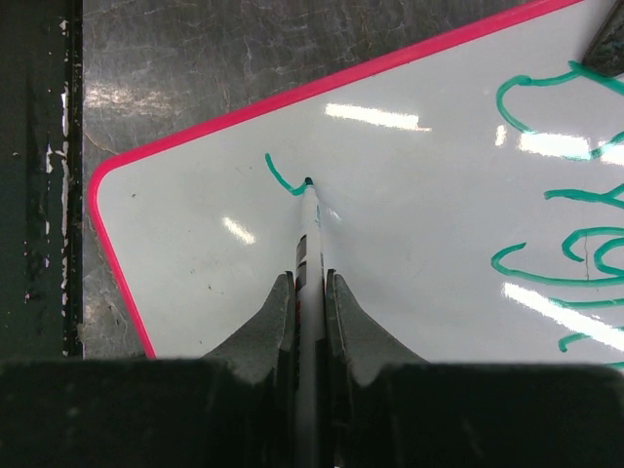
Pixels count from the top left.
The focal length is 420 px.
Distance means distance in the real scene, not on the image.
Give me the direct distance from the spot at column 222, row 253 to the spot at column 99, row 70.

13.6 centimetres.

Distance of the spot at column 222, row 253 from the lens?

20.8 centimetres.

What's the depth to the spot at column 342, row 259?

19.1 centimetres.

